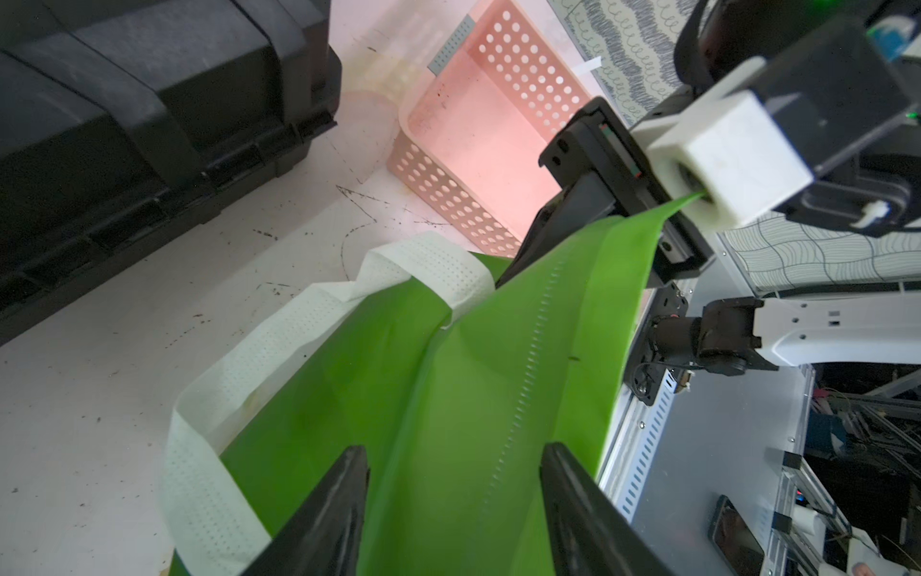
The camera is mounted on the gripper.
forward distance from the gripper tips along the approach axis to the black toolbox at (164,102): 4 inches
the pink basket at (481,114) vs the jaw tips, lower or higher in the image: higher
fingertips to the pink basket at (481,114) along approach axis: 16 inches
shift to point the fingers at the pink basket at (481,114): 1 inch right, 3 inches up
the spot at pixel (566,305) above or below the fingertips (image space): above
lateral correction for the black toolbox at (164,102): left
